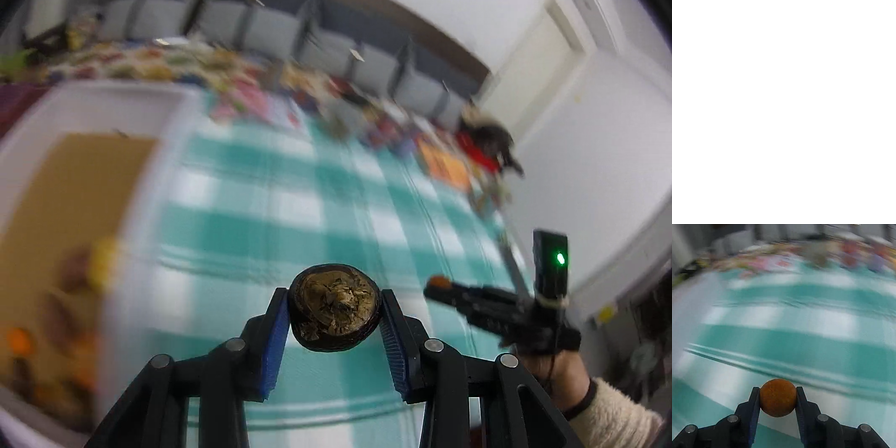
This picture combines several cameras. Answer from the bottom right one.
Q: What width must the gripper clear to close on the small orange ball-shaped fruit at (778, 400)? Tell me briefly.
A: The small orange ball-shaped fruit at (778, 400): about 1.1 inches.
